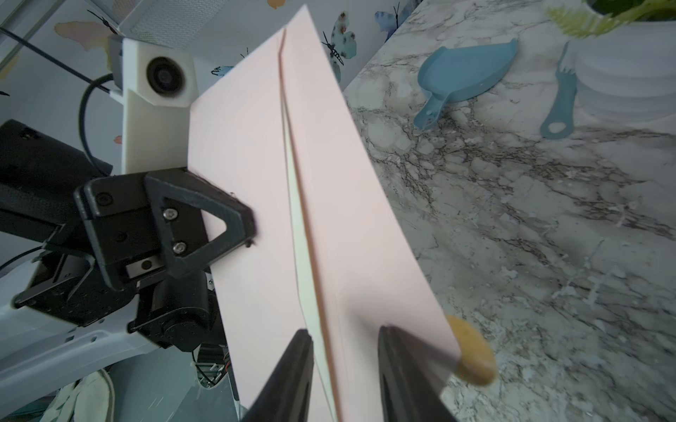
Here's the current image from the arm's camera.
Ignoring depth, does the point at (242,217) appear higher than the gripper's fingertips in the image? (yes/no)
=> yes
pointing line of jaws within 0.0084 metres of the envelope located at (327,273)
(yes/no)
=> no
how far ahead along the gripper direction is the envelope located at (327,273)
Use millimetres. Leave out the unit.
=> 18
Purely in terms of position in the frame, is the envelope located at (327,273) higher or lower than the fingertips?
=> higher
